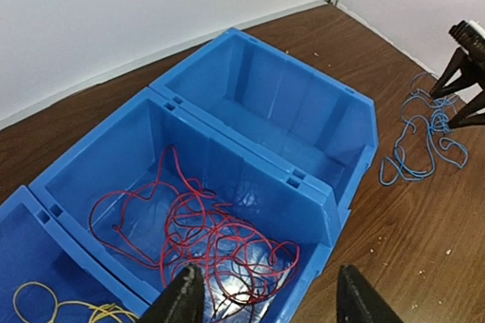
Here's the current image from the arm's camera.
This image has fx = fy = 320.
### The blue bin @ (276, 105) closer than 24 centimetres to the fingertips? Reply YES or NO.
NO

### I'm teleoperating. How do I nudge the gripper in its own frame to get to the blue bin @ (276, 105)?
0.8 centimetres right, 8.0 centimetres down, 33.8 centimetres forward

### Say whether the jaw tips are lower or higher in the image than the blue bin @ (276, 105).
lower

